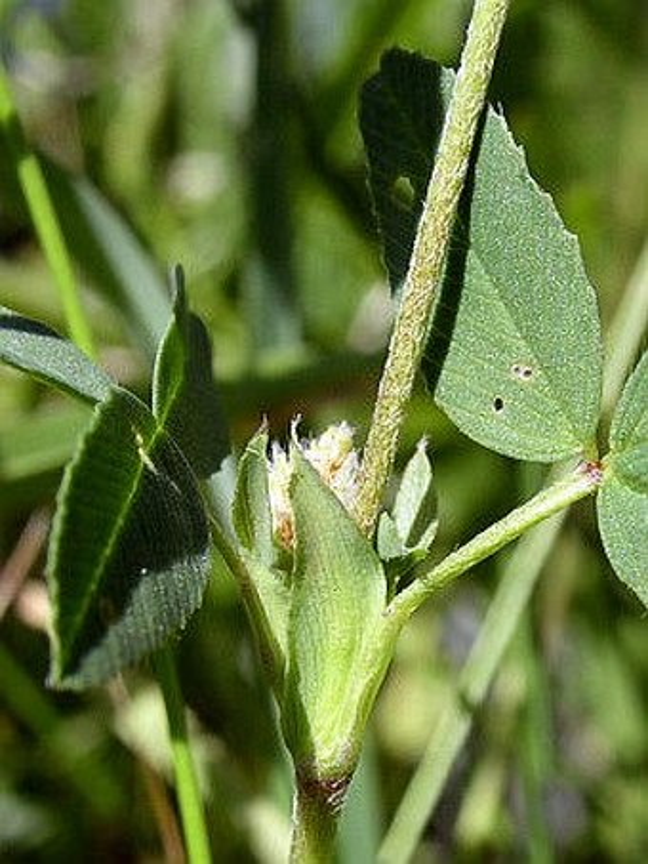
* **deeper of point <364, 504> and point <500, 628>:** Point <500, 628>
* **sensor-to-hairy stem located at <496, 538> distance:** 9.4 cm
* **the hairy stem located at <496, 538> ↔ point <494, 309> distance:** 1.0 cm
